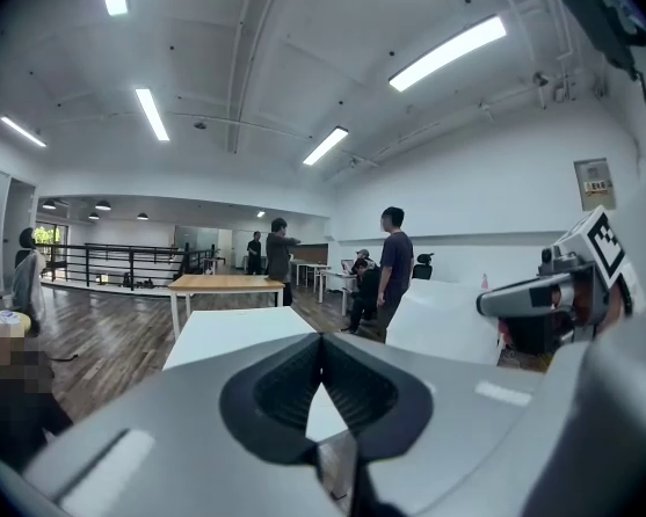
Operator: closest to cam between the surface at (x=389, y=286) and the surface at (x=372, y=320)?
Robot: surface at (x=389, y=286)
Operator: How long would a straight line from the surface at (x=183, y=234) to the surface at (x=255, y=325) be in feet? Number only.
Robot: 17.3
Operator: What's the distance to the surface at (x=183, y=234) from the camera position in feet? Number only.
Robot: 14.2
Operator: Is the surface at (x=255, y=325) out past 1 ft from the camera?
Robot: yes
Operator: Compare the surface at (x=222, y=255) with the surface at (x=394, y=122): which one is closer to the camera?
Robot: surface at (x=394, y=122)
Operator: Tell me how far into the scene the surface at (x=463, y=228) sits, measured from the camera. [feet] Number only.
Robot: 6.2
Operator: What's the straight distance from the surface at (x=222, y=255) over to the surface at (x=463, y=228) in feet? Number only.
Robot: 17.3
